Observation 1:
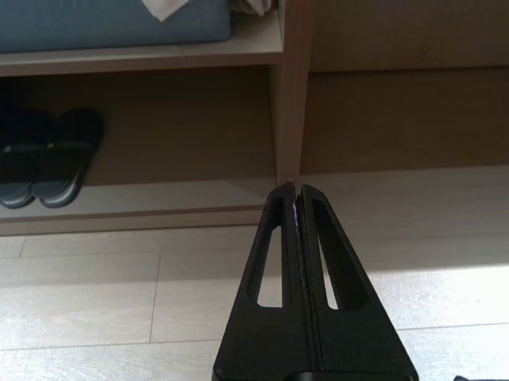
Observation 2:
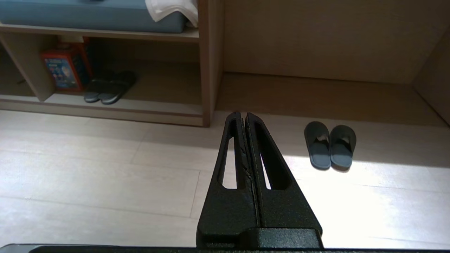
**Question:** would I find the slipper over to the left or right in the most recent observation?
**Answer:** right

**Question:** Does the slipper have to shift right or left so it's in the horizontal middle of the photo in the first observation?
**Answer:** right

